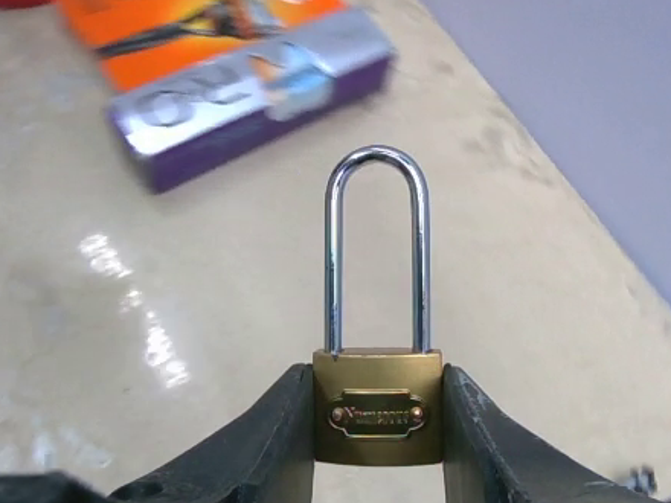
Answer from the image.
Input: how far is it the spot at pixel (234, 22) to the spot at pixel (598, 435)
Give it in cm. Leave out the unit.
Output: 37.1
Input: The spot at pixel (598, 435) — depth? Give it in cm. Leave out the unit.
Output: 36.7
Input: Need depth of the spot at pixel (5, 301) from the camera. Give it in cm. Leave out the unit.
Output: 35.1
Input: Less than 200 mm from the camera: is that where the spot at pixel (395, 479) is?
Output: no
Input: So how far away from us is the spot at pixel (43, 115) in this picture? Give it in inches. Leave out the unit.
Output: 16.0
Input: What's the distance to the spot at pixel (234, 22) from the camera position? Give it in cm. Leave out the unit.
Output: 43.5
